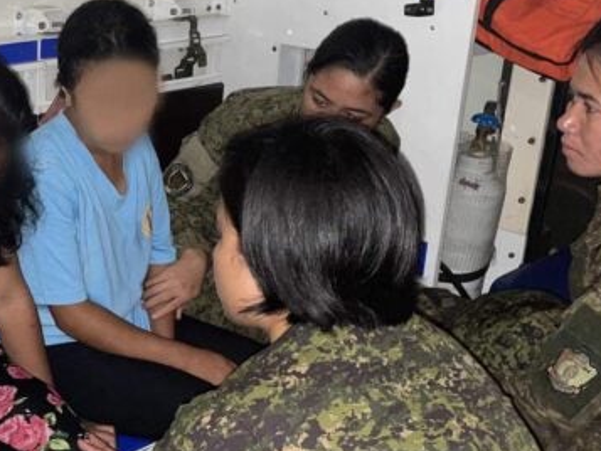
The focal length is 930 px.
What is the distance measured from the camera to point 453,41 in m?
2.51

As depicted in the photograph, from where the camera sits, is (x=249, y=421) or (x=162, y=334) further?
(x=162, y=334)

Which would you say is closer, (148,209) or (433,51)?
(148,209)

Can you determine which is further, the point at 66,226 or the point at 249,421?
the point at 66,226

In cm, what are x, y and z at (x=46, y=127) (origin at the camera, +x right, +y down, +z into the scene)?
(-48, -18, 171)

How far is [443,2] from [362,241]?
1.67m

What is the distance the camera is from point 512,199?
10.6ft

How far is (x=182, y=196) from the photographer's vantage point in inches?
92.2

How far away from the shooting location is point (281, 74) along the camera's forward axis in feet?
9.33

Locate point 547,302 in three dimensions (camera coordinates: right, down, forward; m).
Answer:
(0.57, 0.18, 2.19)

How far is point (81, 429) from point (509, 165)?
2.05 m

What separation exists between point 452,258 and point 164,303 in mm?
1454

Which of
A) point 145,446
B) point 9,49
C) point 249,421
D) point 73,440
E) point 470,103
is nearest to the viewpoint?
point 249,421

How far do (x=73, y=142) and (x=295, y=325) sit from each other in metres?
0.85

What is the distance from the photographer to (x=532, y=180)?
318 centimetres

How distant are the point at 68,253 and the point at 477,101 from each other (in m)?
2.03

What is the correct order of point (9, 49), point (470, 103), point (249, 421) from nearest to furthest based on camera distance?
point (249, 421), point (9, 49), point (470, 103)

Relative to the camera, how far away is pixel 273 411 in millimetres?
926

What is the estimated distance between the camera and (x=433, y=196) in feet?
8.76

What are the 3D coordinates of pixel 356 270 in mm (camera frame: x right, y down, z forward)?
(59, 47, 991)

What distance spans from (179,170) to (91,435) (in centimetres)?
95

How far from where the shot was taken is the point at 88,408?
1794mm

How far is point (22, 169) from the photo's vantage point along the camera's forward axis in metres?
1.42
